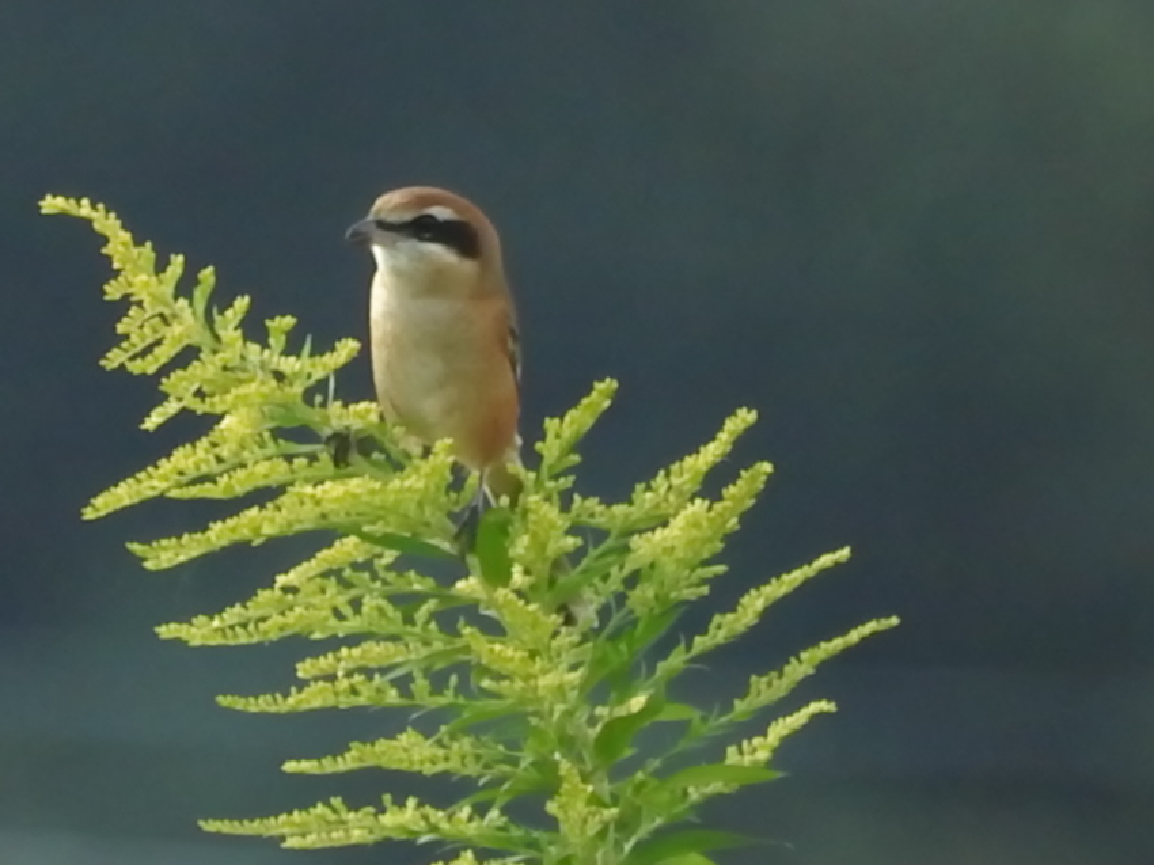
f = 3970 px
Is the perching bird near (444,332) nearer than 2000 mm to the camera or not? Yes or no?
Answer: yes
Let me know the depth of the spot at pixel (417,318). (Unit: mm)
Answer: 1030 mm
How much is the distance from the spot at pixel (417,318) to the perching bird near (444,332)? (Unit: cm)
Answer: 1.2 cm
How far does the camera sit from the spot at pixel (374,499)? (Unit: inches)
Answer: 24.4 in
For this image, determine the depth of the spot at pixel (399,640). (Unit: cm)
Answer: 62.7 cm
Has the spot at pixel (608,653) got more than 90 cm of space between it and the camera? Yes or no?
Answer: no
